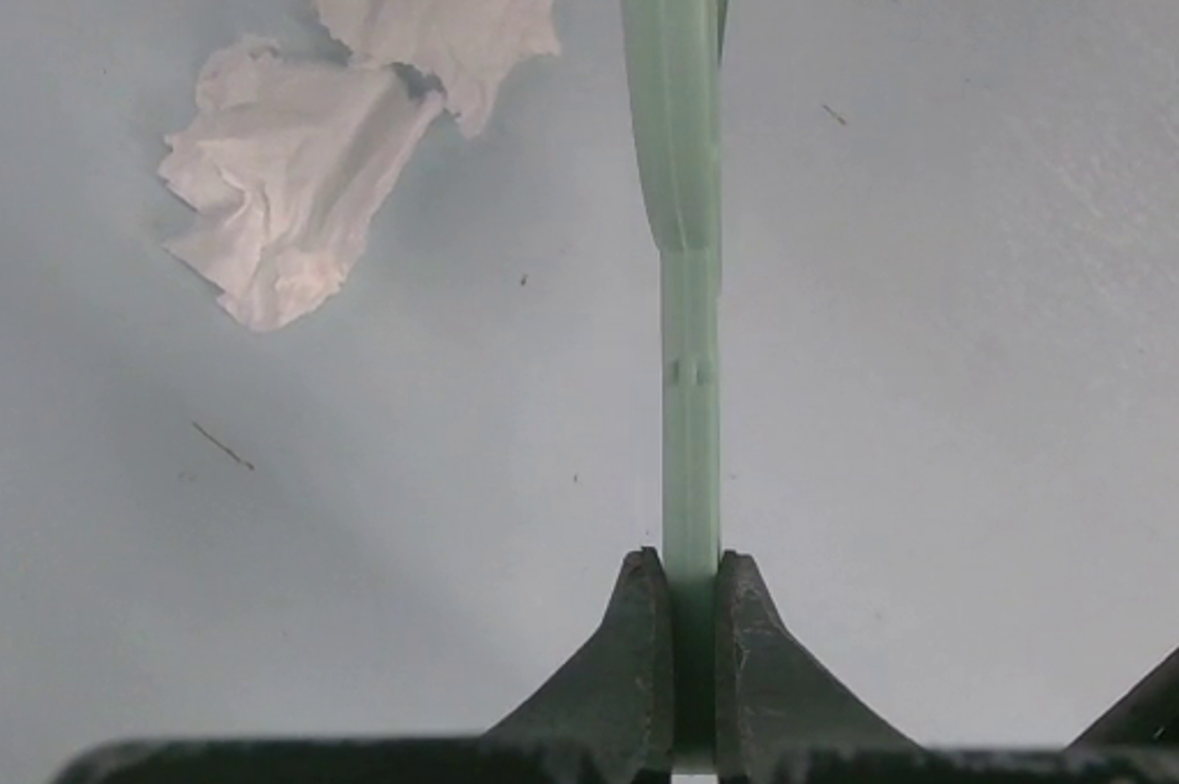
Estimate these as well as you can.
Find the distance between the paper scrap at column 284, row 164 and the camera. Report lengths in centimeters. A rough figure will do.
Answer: About 28 cm
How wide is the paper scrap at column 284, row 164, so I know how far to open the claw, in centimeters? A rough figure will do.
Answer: About 6 cm
